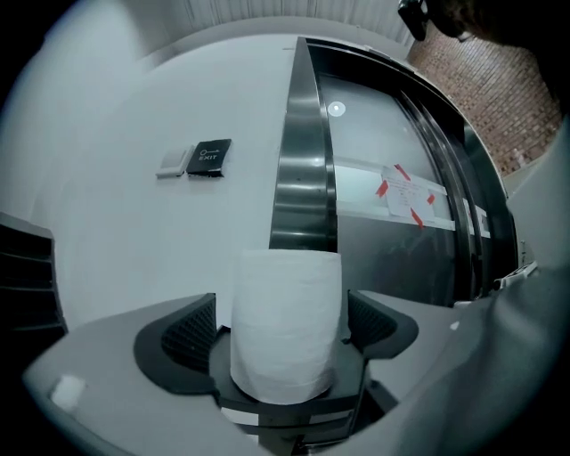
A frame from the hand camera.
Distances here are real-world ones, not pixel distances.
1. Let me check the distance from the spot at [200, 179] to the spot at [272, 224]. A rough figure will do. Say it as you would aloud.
Nineteen centimetres.
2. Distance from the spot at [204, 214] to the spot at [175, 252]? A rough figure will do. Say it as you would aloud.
Nine centimetres.
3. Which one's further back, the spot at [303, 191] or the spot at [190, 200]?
The spot at [190, 200].
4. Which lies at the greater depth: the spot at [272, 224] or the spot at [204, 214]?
The spot at [204, 214].
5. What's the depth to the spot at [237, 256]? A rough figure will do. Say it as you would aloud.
Twenty-one centimetres.
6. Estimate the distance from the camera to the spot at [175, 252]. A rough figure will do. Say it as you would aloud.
Twenty centimetres.
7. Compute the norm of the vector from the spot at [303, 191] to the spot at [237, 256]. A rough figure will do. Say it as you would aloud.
Fourteen centimetres.
